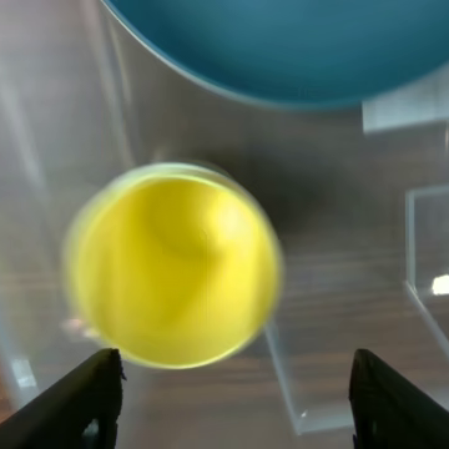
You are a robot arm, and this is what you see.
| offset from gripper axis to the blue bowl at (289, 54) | Right 2.6 cm; up 6.0 cm |
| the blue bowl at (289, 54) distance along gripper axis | 15.4 cm |
